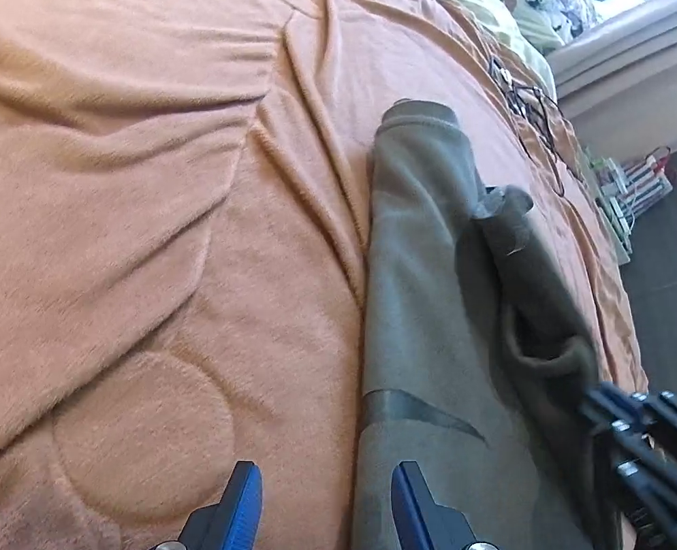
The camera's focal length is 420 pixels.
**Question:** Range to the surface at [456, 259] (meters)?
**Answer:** 0.208 m

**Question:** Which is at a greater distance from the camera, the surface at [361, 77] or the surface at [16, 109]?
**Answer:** the surface at [361, 77]

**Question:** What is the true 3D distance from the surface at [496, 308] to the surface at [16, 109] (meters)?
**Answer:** 0.247 m

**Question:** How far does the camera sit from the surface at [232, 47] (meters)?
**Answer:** 0.223 m

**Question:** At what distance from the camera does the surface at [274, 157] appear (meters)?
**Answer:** 0.197 m

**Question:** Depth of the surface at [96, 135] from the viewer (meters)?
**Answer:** 0.136 m

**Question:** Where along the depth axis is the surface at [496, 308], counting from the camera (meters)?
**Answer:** 0.218 m

